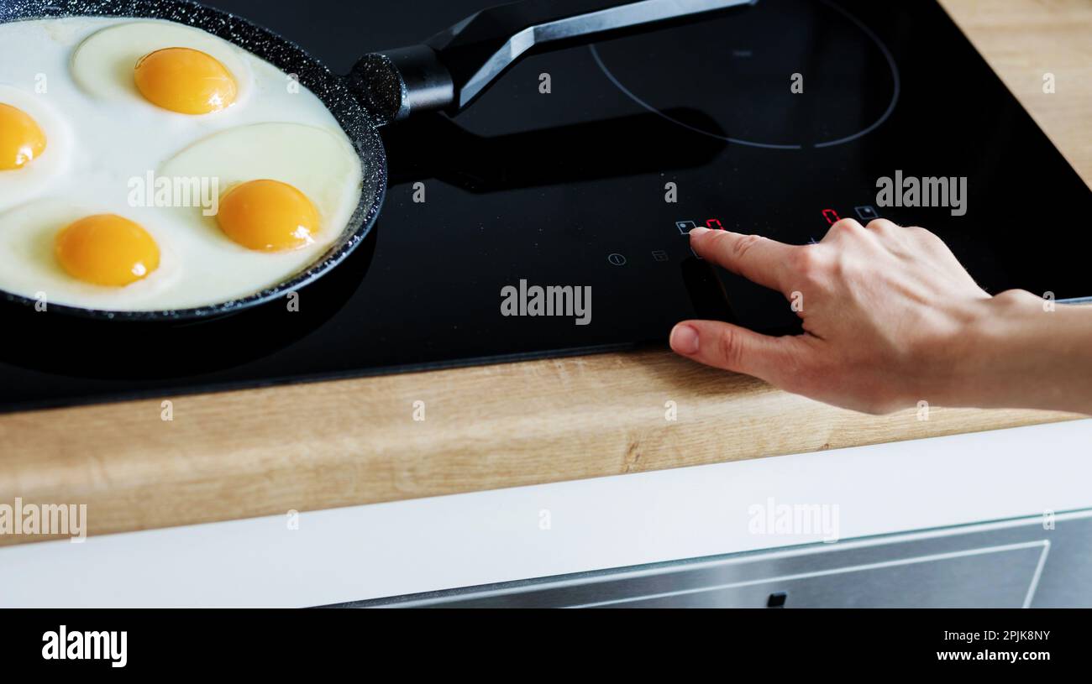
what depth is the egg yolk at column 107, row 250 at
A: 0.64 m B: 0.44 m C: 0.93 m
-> A
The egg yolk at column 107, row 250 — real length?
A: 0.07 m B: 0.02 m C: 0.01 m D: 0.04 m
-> D
